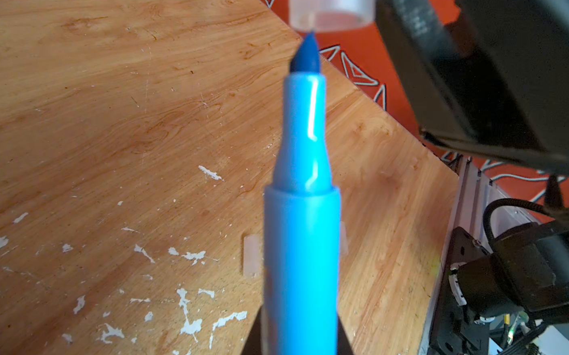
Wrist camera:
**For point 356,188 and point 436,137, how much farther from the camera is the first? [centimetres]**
Around 30.6cm.

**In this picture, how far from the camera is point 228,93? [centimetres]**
Around 39.3cm.

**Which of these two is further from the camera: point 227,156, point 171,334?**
Point 227,156.

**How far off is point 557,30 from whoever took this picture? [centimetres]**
Around 3.8cm.

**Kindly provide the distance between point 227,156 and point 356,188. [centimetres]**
Around 18.9cm.

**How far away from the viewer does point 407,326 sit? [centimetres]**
Around 31.2cm.

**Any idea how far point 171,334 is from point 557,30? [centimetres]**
Around 26.8cm.

